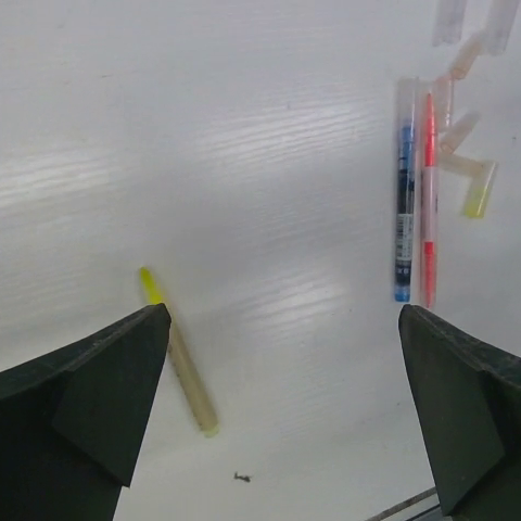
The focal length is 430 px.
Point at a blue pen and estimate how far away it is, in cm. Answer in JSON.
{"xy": [407, 86], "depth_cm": 26.3}
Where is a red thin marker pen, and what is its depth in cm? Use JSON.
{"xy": [429, 206], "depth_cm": 27.7}
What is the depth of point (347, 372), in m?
0.278
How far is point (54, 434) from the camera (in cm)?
8.2
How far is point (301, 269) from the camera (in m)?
0.258
